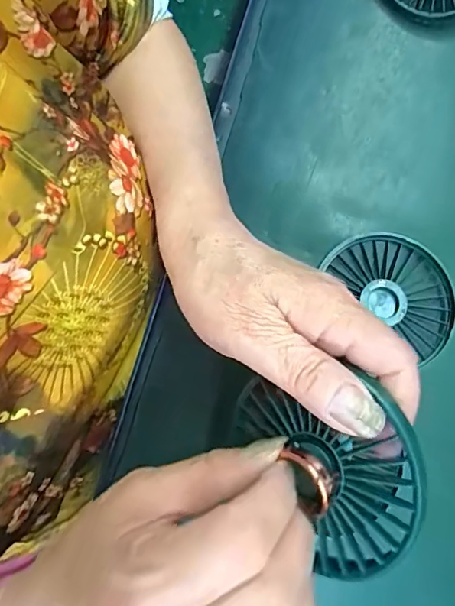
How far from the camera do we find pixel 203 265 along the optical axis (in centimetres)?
19.6

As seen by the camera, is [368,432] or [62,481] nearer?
[368,432]

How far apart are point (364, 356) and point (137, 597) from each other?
109 mm

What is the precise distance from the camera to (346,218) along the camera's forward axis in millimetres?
310

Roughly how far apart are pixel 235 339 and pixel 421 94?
25.0 cm

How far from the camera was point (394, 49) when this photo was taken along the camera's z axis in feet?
1.011

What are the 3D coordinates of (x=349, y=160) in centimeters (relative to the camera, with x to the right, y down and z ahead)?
(8.9, -10.4, 30.7)

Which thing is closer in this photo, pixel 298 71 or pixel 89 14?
pixel 89 14

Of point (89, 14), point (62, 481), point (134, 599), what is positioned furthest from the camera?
point (62, 481)

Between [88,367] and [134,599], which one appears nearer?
[134,599]

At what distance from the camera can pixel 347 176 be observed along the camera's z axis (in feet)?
1.005

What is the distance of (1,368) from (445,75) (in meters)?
0.338

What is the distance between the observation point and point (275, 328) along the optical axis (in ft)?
0.606

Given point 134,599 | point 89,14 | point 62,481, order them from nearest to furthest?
point 134,599, point 89,14, point 62,481

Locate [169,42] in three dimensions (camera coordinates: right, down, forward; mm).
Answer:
(-39, -178, 285)

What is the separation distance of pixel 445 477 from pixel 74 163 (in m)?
0.283

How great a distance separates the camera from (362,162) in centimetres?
30.5

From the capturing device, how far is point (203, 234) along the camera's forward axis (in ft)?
0.671

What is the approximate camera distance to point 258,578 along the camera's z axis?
16.7 cm

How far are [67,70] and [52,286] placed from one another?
9.5 cm

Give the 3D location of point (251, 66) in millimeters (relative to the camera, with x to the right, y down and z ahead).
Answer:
(18, -180, 315)

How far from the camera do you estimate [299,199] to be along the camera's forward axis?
0.314 meters

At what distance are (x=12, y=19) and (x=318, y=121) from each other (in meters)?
0.207
